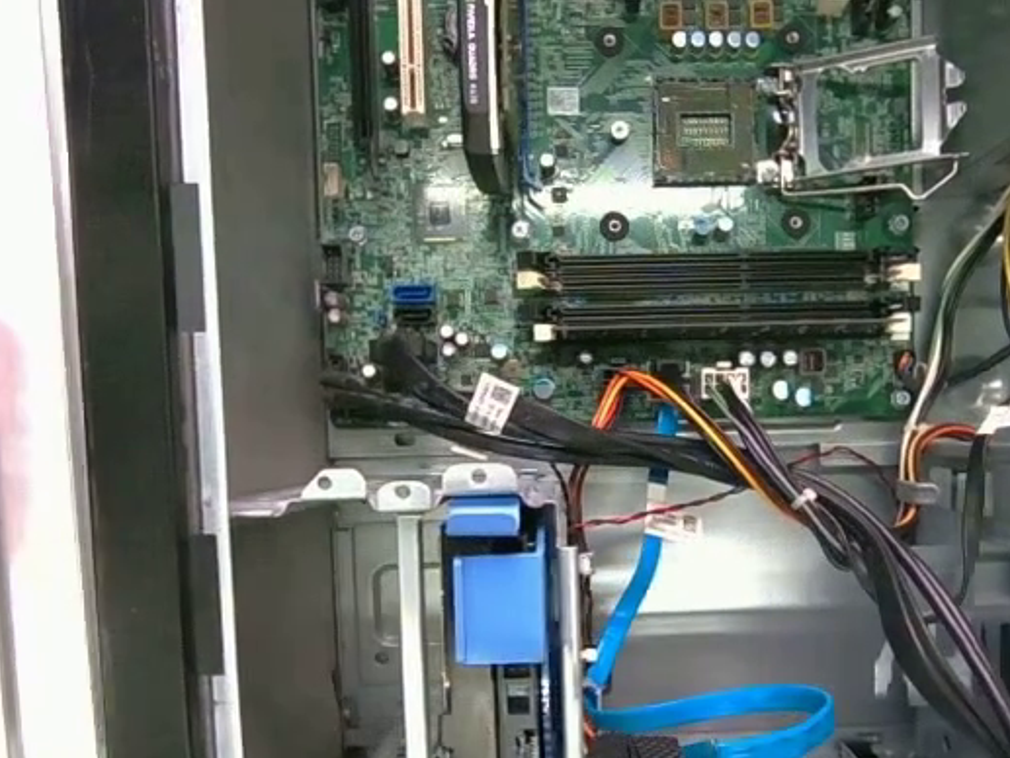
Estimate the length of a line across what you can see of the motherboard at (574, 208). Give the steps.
True size ≈ 24.4 cm
Opposite edges: (321, 208), (913, 208)
Size in pixels = 913 − 321 = 592 px
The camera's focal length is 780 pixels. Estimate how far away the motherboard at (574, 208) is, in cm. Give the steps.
Distance = focal length × true size / size in pixels = 780 × 24.4 / 592 = 32.1 cm
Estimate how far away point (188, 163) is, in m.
0.17
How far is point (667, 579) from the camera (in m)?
0.34
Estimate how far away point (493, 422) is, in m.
0.26
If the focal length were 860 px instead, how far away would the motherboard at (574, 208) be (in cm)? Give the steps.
Distance = focal length × true size / size in pixels = 860 × 24.4 / 592 = 35.4 cm
